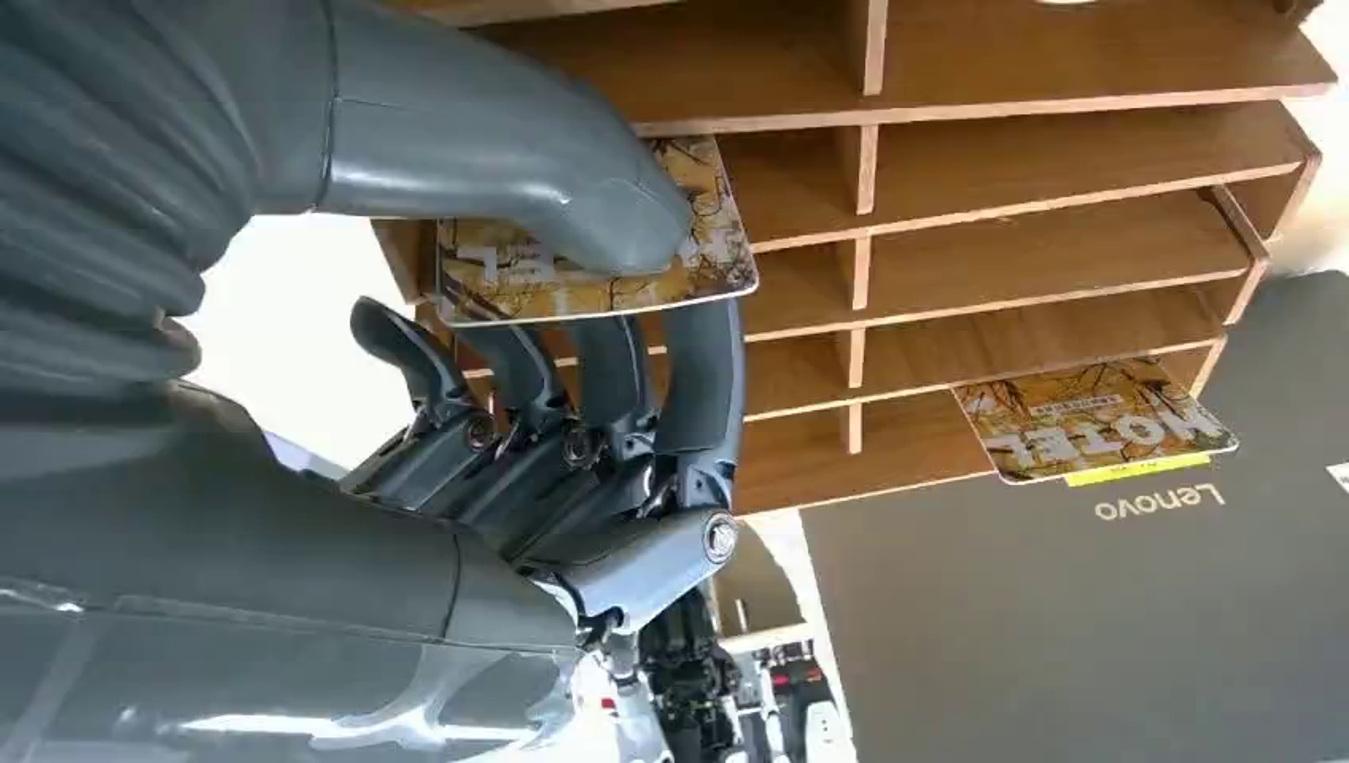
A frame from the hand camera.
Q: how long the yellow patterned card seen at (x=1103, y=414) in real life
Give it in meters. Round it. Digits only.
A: 0.05
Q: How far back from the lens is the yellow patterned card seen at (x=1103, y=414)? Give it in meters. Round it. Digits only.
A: 0.18
